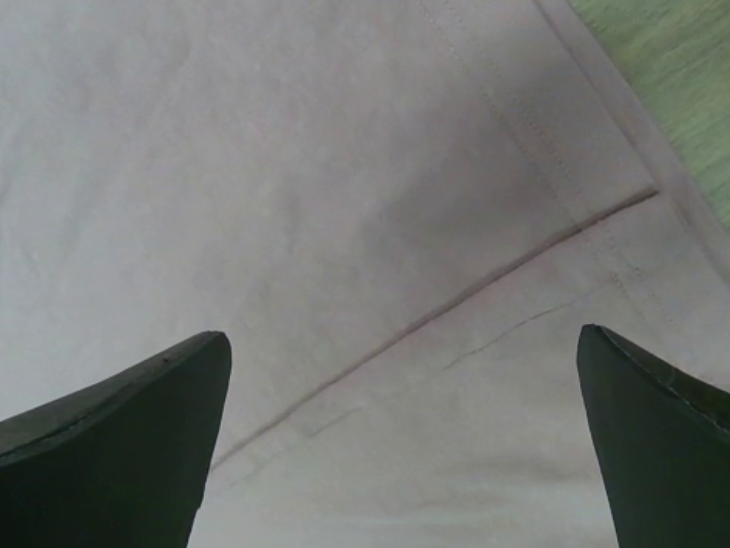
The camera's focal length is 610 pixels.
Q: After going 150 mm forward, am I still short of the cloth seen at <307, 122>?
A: No.
